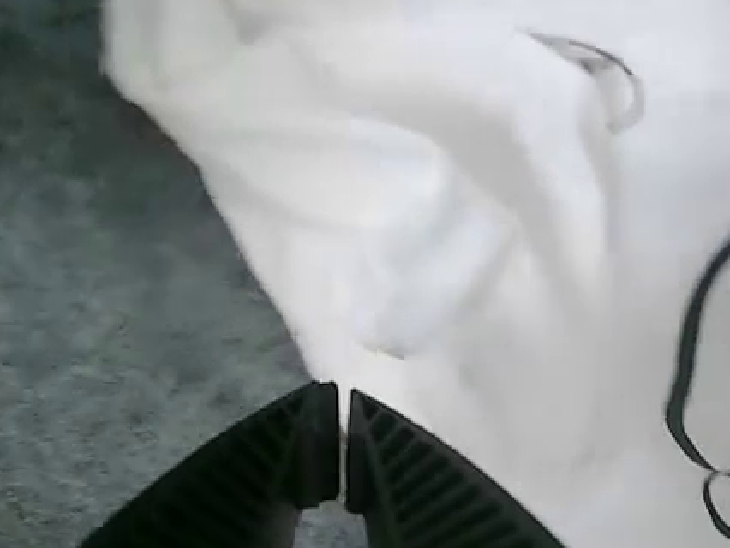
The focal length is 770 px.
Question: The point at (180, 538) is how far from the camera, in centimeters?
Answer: 9.4

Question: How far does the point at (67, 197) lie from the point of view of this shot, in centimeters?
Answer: 18.3

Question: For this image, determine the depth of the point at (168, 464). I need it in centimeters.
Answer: 22.0

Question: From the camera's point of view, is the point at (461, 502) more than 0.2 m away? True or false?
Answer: false

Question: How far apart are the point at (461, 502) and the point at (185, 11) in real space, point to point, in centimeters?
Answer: 10.1

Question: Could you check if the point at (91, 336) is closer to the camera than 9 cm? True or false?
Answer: false

